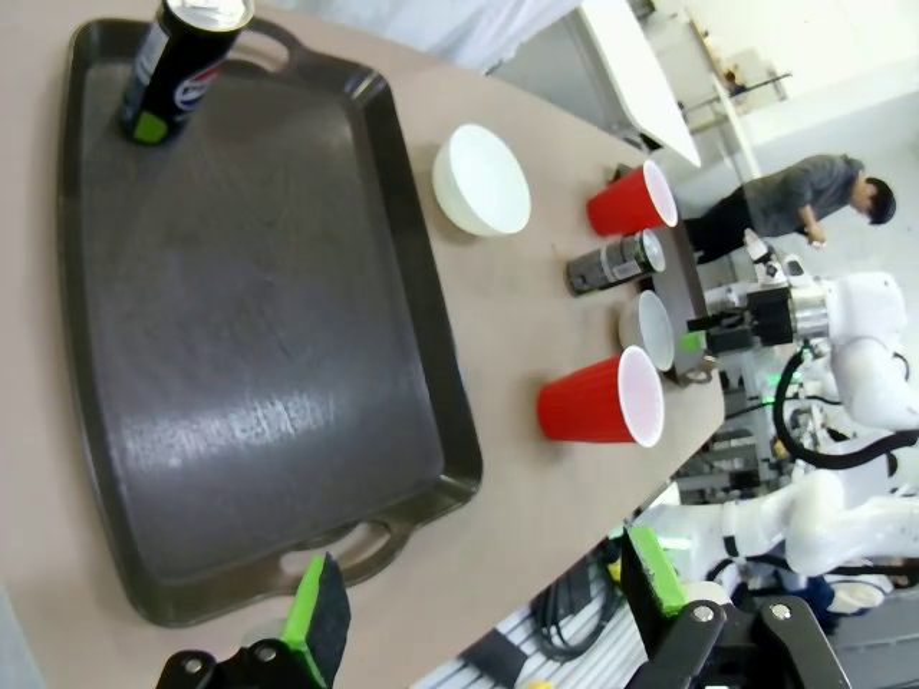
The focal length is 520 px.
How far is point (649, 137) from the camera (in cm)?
100.8
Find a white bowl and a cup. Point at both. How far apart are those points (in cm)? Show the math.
White bowl: at (480, 183), depth ~ 45.8 cm
Cup: at (610, 401), depth ~ 45.5 cm
Offset in the image plane ~ 23.1 cm
Depth offset = 45.8 - 45.5 = 0.3 cm
Straight-line distance = sqrt(offset in the image plane**2 + depth offset**2) = sqrt(23.1**2 + 0.3**2) = 23.1 cm
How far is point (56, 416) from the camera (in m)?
0.23
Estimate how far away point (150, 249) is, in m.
0.29
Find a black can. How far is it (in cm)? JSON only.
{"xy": [193, 35], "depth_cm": 20.6}
